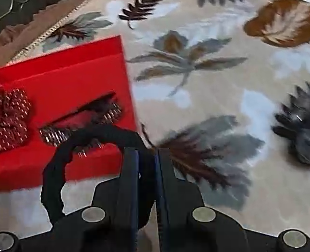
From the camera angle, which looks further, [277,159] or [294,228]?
[277,159]

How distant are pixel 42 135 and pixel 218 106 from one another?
0.213 meters

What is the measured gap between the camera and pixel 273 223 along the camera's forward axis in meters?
0.239

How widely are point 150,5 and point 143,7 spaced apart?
15 mm

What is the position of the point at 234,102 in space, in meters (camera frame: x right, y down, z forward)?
(0.097, -0.028, 0.352)

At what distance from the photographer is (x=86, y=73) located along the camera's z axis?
1.464 ft

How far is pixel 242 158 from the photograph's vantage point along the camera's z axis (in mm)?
296

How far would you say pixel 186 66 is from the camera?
16.52 inches

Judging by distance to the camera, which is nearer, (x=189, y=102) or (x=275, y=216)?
(x=275, y=216)

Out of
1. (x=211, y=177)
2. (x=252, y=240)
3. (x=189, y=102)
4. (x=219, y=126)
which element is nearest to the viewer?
(x=252, y=240)

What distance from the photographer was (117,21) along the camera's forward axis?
1.808 ft

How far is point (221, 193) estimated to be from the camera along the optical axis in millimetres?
272

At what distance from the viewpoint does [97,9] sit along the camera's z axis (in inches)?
23.17

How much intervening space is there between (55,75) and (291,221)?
399mm

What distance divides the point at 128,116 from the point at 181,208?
0.906 feet

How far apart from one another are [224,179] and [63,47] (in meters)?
0.398

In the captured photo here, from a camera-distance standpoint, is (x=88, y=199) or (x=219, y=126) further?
(x=219, y=126)

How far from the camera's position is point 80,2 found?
25.20 inches

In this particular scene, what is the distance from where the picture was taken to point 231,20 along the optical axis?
1.539 ft

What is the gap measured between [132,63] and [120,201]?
0.375 m

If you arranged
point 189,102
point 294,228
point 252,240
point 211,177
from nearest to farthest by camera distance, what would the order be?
point 252,240 → point 294,228 → point 211,177 → point 189,102

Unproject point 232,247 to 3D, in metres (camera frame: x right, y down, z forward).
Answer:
(0.019, 0.031, 0.069)

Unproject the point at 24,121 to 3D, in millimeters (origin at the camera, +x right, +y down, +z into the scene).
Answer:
(-175, -2, 371)
